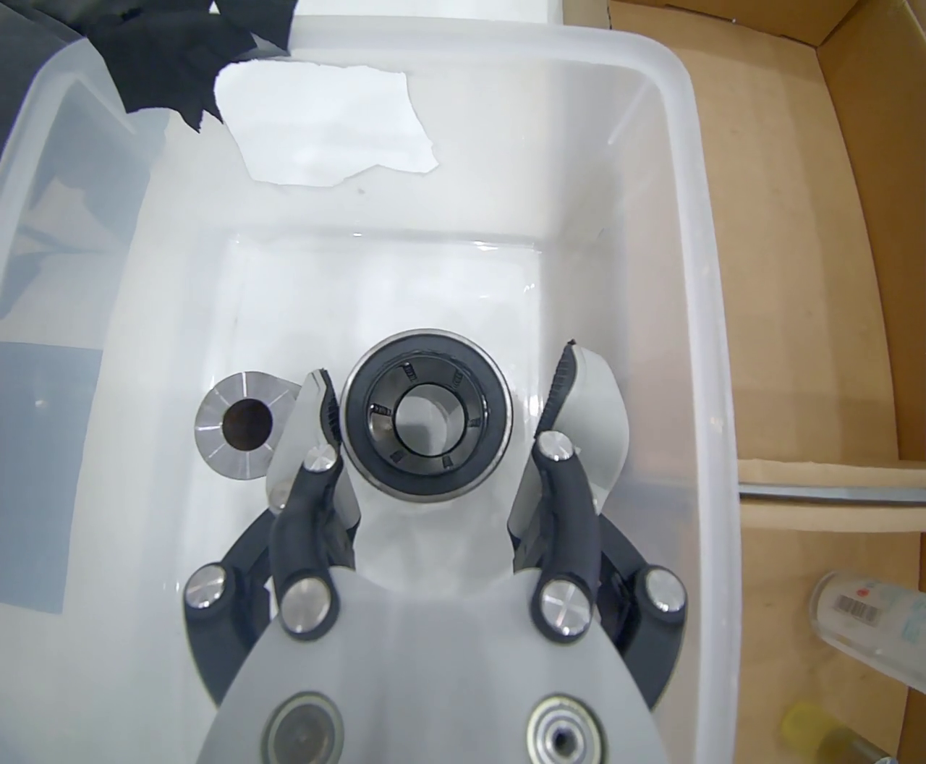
What's the camera's distance to the small silver bushing? Measure in meters. -> 0.124 m
Where along the depth axis is the torn white label, counting from the camera? Measure in meters. -> 0.121 m
How wide is the torn white label, so I know how far to open the claw? Measure in meters. -> 0.072 m
